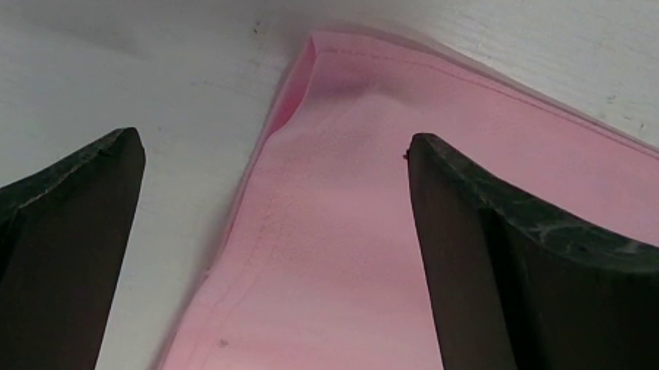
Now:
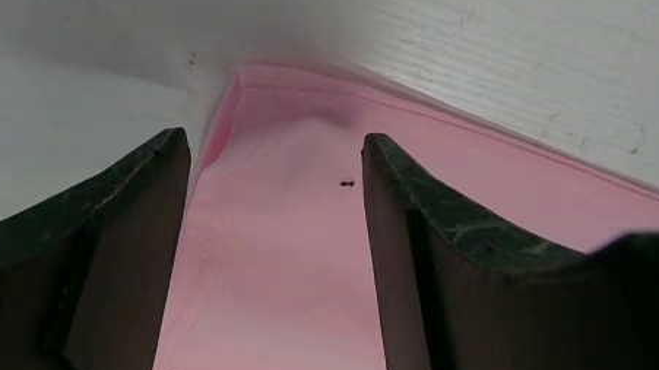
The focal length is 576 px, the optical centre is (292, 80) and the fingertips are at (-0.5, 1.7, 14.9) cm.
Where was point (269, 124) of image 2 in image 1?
[337, 90]
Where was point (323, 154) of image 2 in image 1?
[390, 122]
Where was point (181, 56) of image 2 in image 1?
[245, 25]
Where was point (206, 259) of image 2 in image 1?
[266, 226]
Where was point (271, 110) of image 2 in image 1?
[343, 75]
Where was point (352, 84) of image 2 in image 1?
[423, 54]
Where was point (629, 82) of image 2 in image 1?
out of view
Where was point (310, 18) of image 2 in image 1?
out of view
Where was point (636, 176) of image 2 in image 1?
out of view
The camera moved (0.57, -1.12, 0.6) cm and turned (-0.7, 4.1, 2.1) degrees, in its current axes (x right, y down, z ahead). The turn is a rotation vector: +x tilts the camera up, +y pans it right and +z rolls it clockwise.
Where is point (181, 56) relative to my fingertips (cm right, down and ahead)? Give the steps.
Same point in image 1: (245, 25)
Lens distortion: small
Without the rotation = (245, 25) rotated by (0.7, -4.1, -2.1) degrees = (201, 20)
Shift in y = 20 - 56 = -36 px
Pixels from centre = 20 - 80 = -60 px
Depth = (focal length × move down - pixels from centre × move ahead) / shift = (576 × (-1.12) - (-60) × 0.6) / (-36) = (-645.12 - (-36)) / (-36) = -609.12 / (-36) = 16.9 cm
Right of the camera = (x - centre x) × depth / focal length = (181 - 292) × 16.9 / 576 = -3.3 cm
Down from the camera = (y - centre y) × depth / focal length = (56 - 80) × 16.9 / 576 = -0.7 cm
Offset = (right, down, depth) - fingertips = (-3.3, -0.7, 16.9) - (-0.5, 1.7, 14.9) = (-2.8, -2.4, 2.0) cm
Between the fingers? no
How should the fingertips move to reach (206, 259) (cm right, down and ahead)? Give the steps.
Same point in image 1: (266, 226)
Lens distortion: small
Without the rotation = (266, 226) rotated by (0.7, -4.1, -2.1) degrees = (230, 221)
Shift in y = 221 - 259 = -38 px
Pixels from centre = 221 - 80 = 141 px
Depth = (focal length × move down - pixels from centre × move ahead) / shift = (576 × (-1.12) - 141 × 0.6) / (-38) = (-645.12 - 84.6) / (-38) = -729.72 / (-38) = 19.2 cm
Right of the camera = (x - centre x) × depth / focal length = (206 - 292) × 19.2 / 576 = -2.9 cm
Down from the camera = (y - centre y) × depth / focal length = (259 - 80) × 19.2 / 576 = 6.0 cm
Offset = (right, down, depth) - fingertips = (-2.9, 6.0, 19.2) - (-0.5, 1.7, 14.9) = (-2.4, 4.3, 4.3) cm
Between the fingers? no
